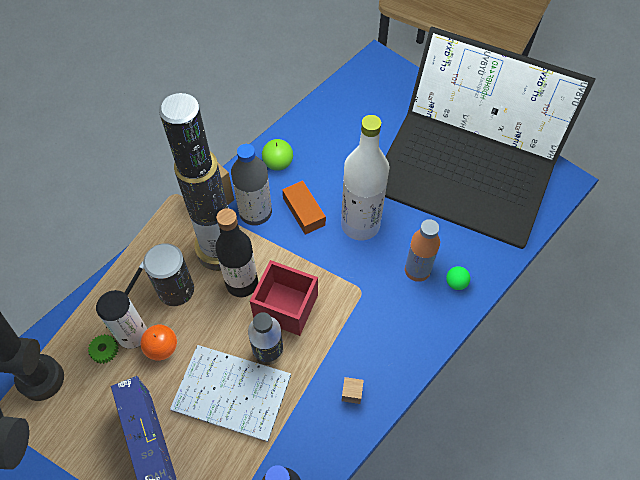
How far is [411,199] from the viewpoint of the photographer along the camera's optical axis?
1277 mm

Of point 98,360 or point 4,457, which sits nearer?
point 4,457

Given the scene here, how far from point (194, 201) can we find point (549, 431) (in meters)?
1.23

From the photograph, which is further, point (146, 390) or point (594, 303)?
point (594, 303)

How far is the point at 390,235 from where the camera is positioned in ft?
4.11

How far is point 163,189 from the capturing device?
6.990ft

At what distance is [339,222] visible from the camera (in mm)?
1265

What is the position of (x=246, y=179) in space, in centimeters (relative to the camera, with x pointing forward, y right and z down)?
(113.7, -12.8, -10.5)

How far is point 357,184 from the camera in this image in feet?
3.57

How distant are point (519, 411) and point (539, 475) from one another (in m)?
0.17

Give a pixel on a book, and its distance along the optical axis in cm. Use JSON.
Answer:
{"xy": [231, 393], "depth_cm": 109.0}

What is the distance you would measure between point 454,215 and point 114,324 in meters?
0.65

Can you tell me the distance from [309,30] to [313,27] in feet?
0.07

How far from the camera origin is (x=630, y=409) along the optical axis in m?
1.78

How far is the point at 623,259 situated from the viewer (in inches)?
78.97

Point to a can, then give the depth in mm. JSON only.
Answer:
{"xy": [169, 274], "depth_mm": 1075}

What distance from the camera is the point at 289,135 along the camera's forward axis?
4.493 ft

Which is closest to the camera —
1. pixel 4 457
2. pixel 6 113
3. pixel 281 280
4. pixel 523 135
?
pixel 4 457

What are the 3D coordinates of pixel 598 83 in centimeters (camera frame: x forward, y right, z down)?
(235.8, 100.4, -56.4)
